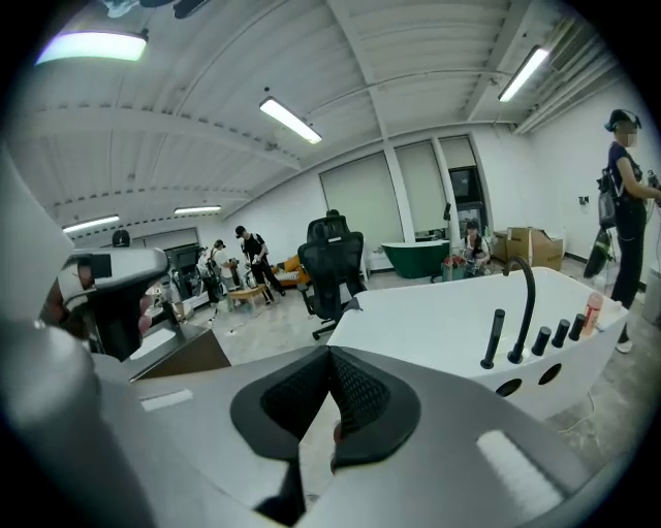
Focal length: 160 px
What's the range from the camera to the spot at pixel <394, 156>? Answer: 2.60 m
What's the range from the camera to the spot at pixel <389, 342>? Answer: 0.69 m
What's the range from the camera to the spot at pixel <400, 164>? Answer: 2.67 m
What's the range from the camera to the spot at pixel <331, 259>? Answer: 1.12 m
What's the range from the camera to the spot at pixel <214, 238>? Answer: 4.27 m
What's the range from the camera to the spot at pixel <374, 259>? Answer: 3.33 m
